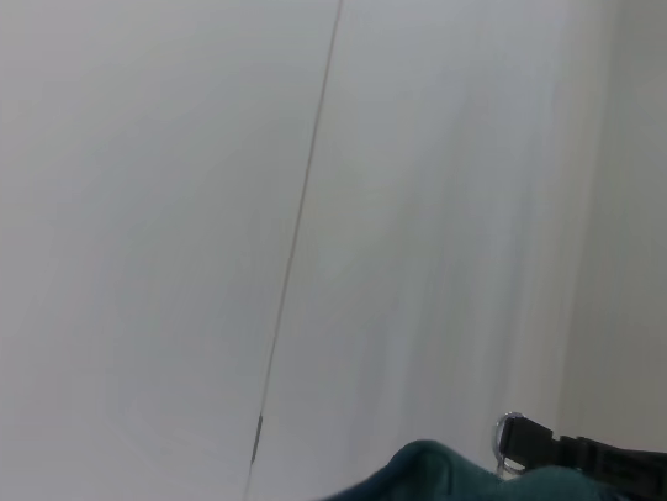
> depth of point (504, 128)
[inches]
Somewhere near 47.4in.
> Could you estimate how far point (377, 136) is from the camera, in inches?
33.3in from the camera.
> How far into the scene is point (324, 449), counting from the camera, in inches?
Its depth is about 31.4in.
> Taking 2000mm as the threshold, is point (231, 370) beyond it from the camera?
no
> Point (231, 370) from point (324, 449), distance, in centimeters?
It's about 19.6cm.
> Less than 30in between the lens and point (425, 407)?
no
